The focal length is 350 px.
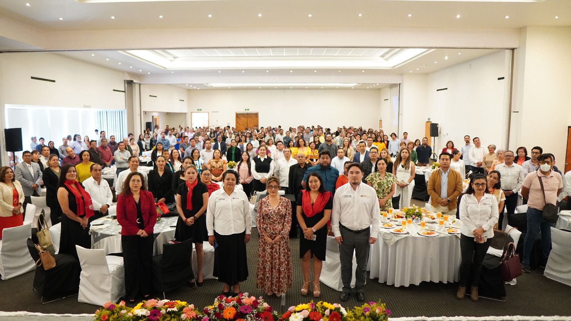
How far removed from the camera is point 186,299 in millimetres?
4281

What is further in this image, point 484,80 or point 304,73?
point 304,73

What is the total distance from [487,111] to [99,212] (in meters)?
12.9

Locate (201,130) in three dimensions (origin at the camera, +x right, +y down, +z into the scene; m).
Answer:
(-4.82, -1.75, 20.25)

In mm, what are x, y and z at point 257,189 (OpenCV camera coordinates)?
(-643, 668, 8203)

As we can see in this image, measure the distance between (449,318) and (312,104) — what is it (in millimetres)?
22094

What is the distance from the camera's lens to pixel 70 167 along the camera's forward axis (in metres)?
4.50

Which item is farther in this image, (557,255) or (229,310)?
(557,255)

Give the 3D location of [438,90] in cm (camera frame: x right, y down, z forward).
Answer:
(741, -341, 1705)

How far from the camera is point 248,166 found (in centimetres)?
753

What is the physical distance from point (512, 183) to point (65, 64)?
14.6m

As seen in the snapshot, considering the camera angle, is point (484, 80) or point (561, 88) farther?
point (484, 80)

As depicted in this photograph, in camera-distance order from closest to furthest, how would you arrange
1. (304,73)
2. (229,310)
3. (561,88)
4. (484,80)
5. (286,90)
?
(229,310)
(561,88)
(484,80)
(304,73)
(286,90)

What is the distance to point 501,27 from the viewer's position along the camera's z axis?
10.0 m

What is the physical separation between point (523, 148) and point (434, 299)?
507 cm

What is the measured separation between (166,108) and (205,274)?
1819 cm

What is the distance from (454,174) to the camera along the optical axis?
5.42m

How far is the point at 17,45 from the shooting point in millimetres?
9953

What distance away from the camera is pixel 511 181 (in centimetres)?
637

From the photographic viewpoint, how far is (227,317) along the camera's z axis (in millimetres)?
2438

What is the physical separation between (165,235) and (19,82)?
984 centimetres

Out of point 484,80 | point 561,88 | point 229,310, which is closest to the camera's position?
point 229,310

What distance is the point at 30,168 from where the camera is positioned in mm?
7348
